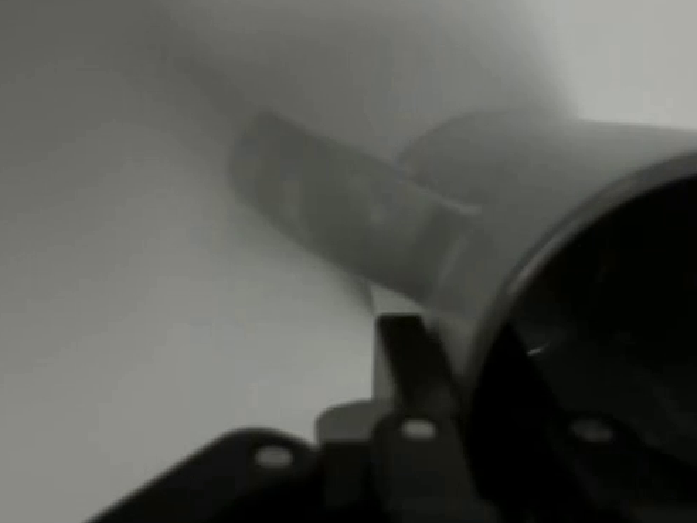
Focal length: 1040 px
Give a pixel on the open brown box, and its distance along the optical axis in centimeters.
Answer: I don't see the open brown box anywhere in the frame.
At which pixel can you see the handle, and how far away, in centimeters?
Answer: (335, 193), 26.1 centimeters
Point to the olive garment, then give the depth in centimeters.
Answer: This image doesn't seem to have an olive garment in it.
